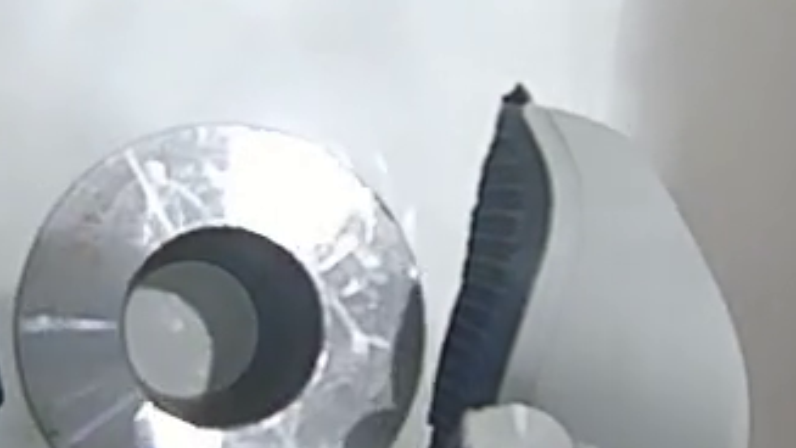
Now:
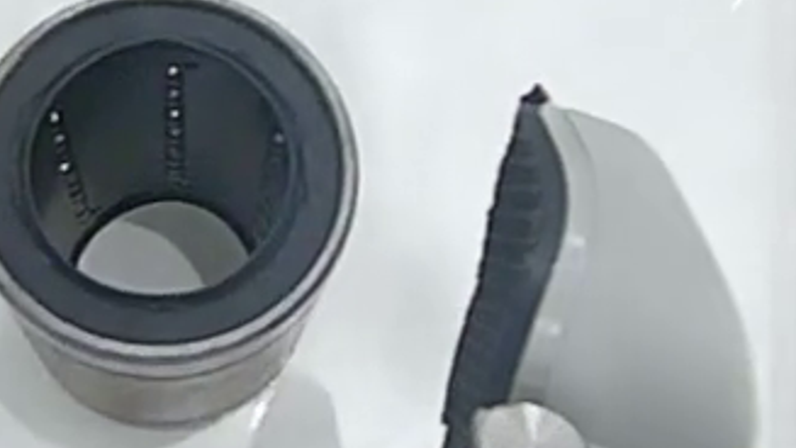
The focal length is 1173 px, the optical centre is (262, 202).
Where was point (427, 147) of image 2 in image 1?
[103, 10]
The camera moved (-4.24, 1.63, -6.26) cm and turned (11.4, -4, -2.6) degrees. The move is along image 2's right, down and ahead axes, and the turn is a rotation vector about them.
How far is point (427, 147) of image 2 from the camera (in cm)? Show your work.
In image 1: (103, 10)
Lens distortion: small
Corrected for the turn = (103, 10) rotated by (-11.4, 4, 2.6) degrees = (191, 241)
Disparity in x = 191 - 427 = -236 px
Pixels from centre = 191 - 262 = -71 px
Depth = (focal length * move right - pixels from centre * move ahead) / disparity = (1173 * (-4.24) - (-71) * (-6.26)) / (-236) = (-4973.52 - 444.46) / (-236) = -5417.98 / (-236) = 23.0 cm
